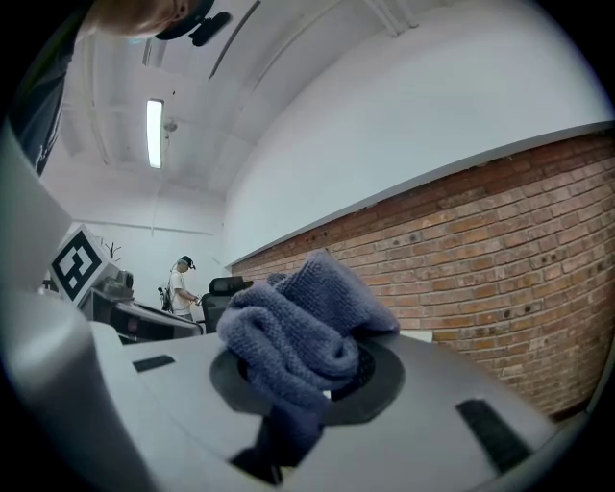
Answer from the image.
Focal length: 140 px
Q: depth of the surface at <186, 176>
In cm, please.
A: roughly 225.9 cm
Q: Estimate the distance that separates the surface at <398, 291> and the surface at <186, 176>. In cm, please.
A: roughly 375.0 cm
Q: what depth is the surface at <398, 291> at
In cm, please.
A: roughly 65.0 cm
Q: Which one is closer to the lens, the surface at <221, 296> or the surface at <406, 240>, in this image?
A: the surface at <406, 240>
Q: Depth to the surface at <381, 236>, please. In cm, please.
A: roughly 74.6 cm
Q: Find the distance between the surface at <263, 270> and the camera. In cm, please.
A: roughly 168.1 cm
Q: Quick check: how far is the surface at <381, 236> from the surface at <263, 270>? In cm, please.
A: roughly 137.4 cm
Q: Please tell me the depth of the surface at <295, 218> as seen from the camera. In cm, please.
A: roughly 105.9 cm
